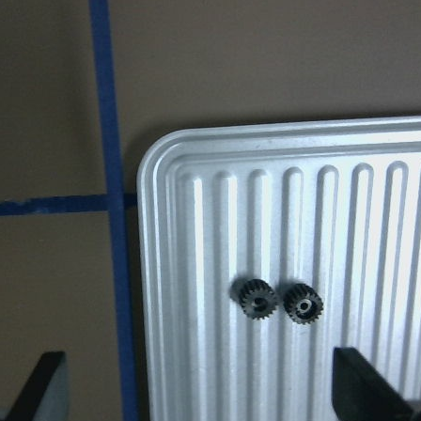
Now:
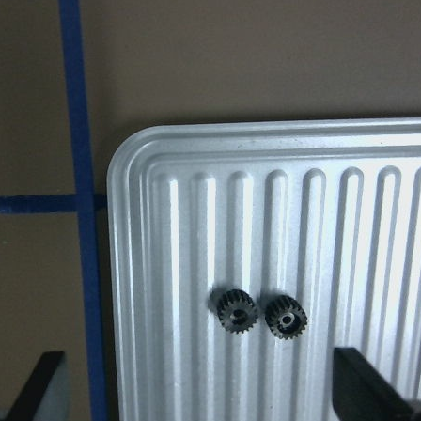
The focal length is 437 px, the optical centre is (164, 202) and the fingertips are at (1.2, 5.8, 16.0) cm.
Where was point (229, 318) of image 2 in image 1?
[250, 306]
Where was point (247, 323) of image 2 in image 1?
[267, 310]
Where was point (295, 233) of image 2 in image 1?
[310, 226]
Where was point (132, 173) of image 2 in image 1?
[159, 173]
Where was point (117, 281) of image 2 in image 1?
[146, 274]
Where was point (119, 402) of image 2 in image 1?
[149, 387]
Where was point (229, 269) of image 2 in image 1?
[250, 260]
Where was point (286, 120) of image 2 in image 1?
[300, 121]
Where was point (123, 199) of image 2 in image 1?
[151, 198]
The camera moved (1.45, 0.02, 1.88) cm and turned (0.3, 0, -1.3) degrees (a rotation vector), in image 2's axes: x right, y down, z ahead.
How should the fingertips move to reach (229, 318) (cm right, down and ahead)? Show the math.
Match in image 1: (250, 306)
Lens distortion: small
With the camera's turn undone = (250, 306) rotated by (-0.3, 0, 1.3) degrees = (248, 310)
Disparity in x = 248 - 229 = 19 px
Pixels from centre = 248 - 164 = 84 px
Depth = (focal length * move right - pixels from centre * move ahead) / disparity = (437 * 1.45 - 84 * 1.88) / 19 = (633.65 - 157.92) / 19 = 475.73 / 19 = 25.0 cm
Right of the camera = (x - centre x) * depth / focal length = (229 - 164) * 25.0 / 437 = 3.7 cm
Down from the camera = (y - centre y) * depth / focal length = (318 - 202) * 25.0 / 437 = 6.6 cm
Offset = (right, down, depth) - fingertips = (3.7, 6.6, 25.0) - (1.2, 5.8, 16.0) = (2.5, 0.8, 9.0) cm
Between the fingers? no
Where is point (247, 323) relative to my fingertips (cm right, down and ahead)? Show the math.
Match in image 1: (267, 310)
Lens distortion: small
With the camera's turn undone = (267, 310) rotated by (-0.3, 0, 1.3) degrees = (265, 315)
Disparity in x = 265 - 247 = 18 px
Pixels from centre = 265 - 164 = 101 px
Depth = (focal length * move right - pixels from centre * move ahead) / disparity = (437 * 1.45 - 101 * 1.88) / 18 = (633.65 - 189.88) / 18 = 443.77 / 18 = 24.7 cm
Right of the camera = (x - centre x) * depth / focal length = (247 - 164) * 24.7 / 437 = 4.7 cm
Down from the camera = (y - centre y) * depth / focal length = (323 - 202) * 24.7 / 437 = 6.8 cm
Offset = (right, down, depth) - fingertips = (4.7, 6.8, 24.7) - (1.2, 5.8, 16.0) = (3.5, 1.0, 8.7) cm
Between the fingers? no
